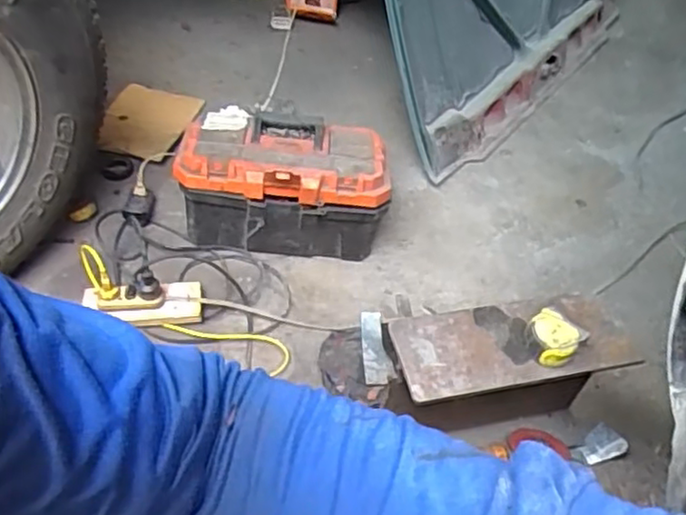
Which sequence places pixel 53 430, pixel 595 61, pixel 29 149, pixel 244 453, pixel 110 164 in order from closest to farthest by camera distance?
pixel 53 430
pixel 244 453
pixel 29 149
pixel 110 164
pixel 595 61

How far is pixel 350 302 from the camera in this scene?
1267 mm

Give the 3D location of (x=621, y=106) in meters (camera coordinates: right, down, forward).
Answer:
(0.817, -0.444, 2.004)

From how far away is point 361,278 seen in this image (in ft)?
4.386

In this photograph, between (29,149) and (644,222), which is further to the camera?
(644,222)

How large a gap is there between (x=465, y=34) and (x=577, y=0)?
704mm

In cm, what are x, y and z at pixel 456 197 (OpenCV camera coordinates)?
(26.4, -13.9, 156.8)

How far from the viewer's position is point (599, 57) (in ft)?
7.327

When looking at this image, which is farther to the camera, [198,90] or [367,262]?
[198,90]

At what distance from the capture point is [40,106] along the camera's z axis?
1.020 m

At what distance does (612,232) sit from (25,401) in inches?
58.84

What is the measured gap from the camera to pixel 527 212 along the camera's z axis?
1.556m

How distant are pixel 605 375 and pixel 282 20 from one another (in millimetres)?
1370

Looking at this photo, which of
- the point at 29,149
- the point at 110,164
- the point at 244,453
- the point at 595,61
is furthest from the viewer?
the point at 595,61

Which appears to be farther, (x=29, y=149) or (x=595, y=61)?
(x=595, y=61)

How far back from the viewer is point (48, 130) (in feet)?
3.465

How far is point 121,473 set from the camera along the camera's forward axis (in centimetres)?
29.3

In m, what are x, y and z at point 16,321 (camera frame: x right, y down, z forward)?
(-0.134, 0.026, 0.269)

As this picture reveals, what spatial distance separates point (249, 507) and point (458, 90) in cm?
145.5

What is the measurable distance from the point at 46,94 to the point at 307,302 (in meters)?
0.578

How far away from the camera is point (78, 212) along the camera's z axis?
4.270ft

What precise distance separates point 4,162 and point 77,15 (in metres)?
0.261

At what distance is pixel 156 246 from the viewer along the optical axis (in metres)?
1.252
